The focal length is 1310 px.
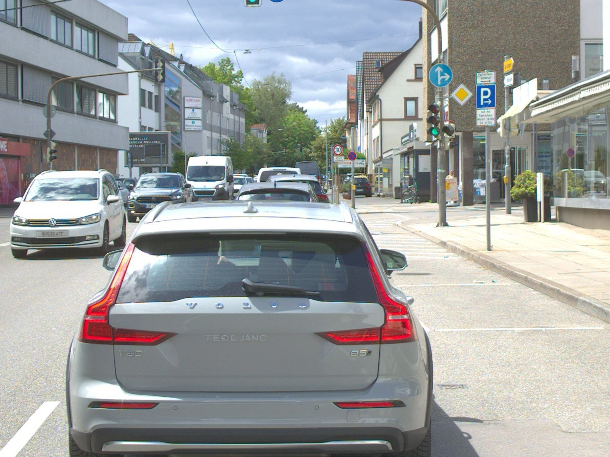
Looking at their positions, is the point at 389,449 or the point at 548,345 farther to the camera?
the point at 548,345

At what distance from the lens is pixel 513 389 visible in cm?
1004

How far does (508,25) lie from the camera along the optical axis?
50059 mm

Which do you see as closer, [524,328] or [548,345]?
[548,345]

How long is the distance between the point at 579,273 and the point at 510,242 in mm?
7291

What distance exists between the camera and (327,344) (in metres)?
5.88

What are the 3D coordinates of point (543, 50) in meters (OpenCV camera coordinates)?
(9.11, -6.80, 50.00)

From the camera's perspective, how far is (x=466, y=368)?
11.1 m

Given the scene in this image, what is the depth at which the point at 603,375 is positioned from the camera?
420 inches

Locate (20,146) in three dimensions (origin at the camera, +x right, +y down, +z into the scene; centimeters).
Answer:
(-1355, -391, 6224)

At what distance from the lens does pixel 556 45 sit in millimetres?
50032

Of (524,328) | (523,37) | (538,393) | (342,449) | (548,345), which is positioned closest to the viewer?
(342,449)

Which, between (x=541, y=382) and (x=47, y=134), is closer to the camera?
(x=541, y=382)

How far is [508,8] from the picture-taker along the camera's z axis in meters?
50.0

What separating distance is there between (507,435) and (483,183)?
43.1m

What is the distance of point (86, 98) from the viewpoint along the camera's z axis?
248 ft

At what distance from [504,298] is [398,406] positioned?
1117 centimetres

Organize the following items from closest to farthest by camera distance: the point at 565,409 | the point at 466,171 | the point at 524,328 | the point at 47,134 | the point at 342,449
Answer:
the point at 342,449 < the point at 565,409 < the point at 524,328 < the point at 466,171 < the point at 47,134

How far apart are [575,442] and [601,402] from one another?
5.00 ft

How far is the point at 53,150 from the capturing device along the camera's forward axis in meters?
61.2

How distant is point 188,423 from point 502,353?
21.6ft

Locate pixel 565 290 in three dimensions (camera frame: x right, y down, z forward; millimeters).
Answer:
(3320, 780, 16630)

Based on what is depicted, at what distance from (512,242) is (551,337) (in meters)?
13.2
